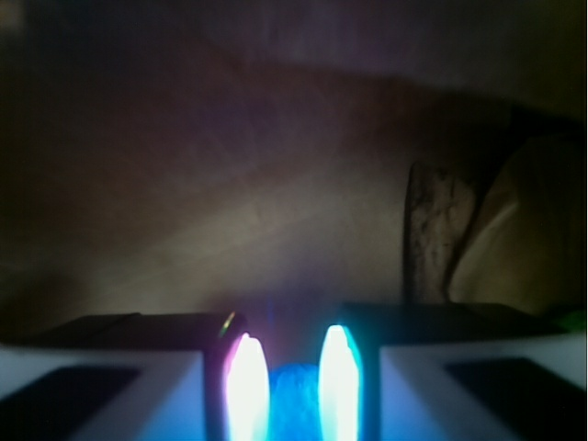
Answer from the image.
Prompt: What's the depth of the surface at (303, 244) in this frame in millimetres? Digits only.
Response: 104

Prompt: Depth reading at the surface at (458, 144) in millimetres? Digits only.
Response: 99

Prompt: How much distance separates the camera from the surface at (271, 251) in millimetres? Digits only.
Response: 104

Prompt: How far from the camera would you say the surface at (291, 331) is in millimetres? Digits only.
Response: 104

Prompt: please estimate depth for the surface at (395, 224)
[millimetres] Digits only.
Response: 104

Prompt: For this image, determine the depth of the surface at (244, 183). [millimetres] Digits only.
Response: 100

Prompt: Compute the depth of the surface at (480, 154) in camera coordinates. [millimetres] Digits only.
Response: 97

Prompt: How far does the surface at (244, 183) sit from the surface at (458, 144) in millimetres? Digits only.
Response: 73

